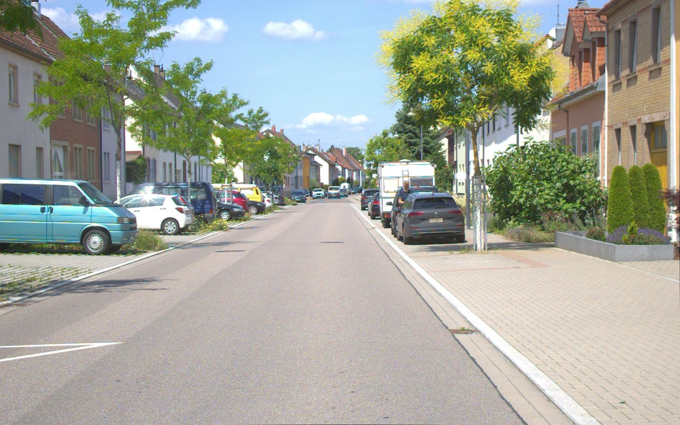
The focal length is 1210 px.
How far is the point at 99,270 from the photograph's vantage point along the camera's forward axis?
25124mm

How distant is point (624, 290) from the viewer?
57.9 feet

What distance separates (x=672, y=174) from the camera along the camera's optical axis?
2854cm

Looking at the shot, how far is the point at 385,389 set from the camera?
959cm

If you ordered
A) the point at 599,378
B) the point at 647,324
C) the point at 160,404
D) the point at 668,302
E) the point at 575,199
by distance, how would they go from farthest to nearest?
the point at 575,199, the point at 668,302, the point at 647,324, the point at 599,378, the point at 160,404

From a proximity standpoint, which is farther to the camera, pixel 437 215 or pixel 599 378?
pixel 437 215

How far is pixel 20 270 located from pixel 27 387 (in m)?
15.7

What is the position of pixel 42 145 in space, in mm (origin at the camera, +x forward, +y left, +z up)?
(49893, 12144, 2548)

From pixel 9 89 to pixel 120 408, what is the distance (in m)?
38.2

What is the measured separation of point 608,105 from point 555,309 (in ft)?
82.6

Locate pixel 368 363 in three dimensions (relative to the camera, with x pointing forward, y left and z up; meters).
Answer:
(11.00, -0.28, -1.39)

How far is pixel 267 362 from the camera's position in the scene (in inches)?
435

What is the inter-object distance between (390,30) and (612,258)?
26.0 feet

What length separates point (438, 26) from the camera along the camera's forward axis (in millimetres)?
28514

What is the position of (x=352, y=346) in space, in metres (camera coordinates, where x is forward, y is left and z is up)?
(12.10, -0.14, -1.38)

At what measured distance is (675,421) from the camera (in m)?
7.90

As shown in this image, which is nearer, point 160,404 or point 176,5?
point 160,404

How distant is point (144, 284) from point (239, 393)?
39.1 feet

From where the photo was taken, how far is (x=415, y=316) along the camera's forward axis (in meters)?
15.1

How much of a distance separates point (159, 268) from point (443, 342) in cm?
1423

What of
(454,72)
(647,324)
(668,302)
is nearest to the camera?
(647,324)

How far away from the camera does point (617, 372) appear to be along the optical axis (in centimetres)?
1008
